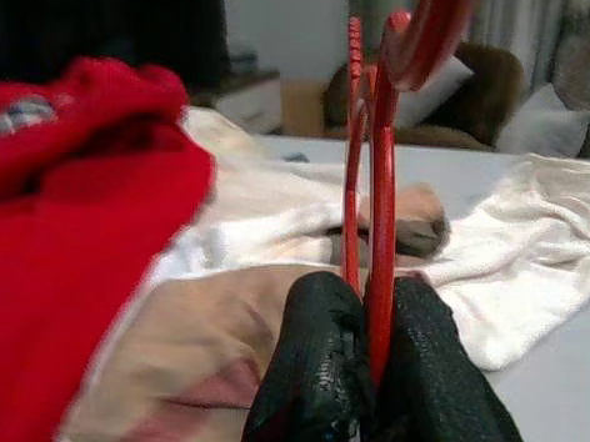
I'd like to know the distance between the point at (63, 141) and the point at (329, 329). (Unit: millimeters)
Approx. 321 millimeters
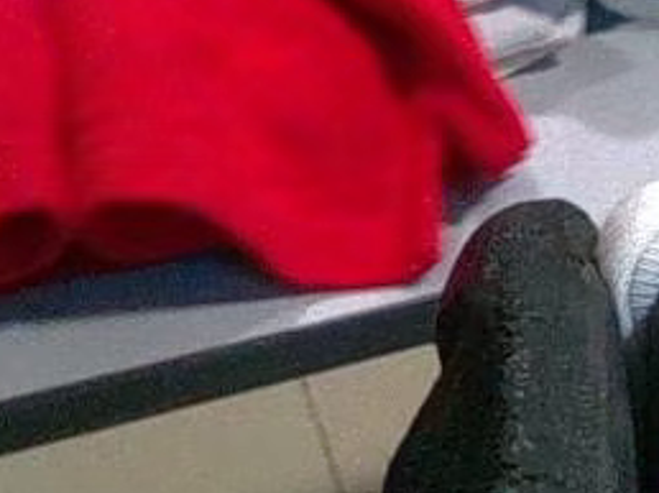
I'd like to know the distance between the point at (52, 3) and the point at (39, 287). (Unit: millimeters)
Approx. 73 millimeters
